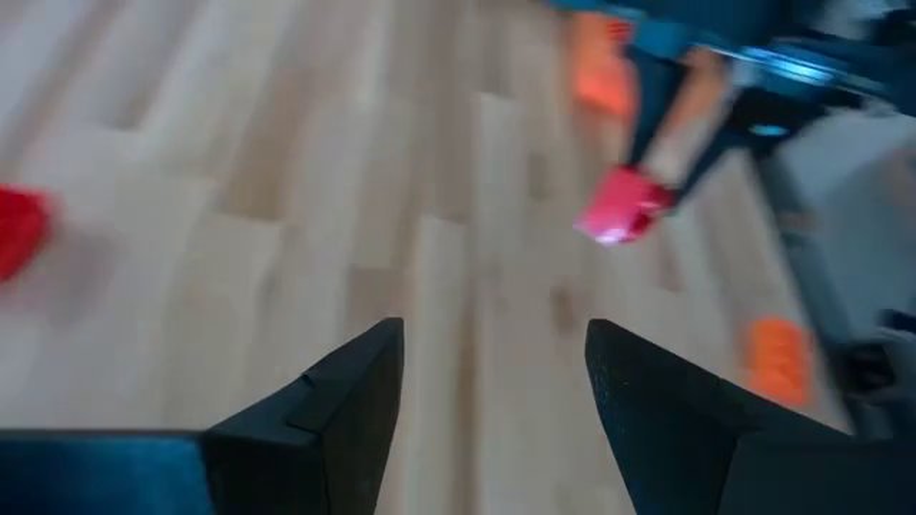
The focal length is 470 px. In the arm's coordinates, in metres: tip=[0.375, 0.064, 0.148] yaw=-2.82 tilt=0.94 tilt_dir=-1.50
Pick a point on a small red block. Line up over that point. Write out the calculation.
Small red block: at (23, 205)
Where the gripper would land: (383, 454)
Gap right in the picture ~ -0.186 m
Gap up in the picture ~ 0.097 m
Picture right, in the arm's axes = (cos(yaw), sin(yaw)) = (cos(-2.82), sin(-2.82)) = (-0.949, -0.316)
Picture up, in the arm's axes = (-sin(yaw), cos(yaw)) = (0.316, -0.949)
Move = gap right * picture right + gap up * picture up = -0.186 * (-0.949, -0.316) + 0.097 * (0.316, -0.949) = (0.207, -0.033) m
Goal = tip + move = (0.375, 0.064) + (0.207, -0.033) = (0.582, 0.031) m
Length of the move = sqrt(0.207**2 + (-0.033)**2) = 0.210 m
Lined up to begin with (within 0.02 m)? 0.210 >= 0.02, so no
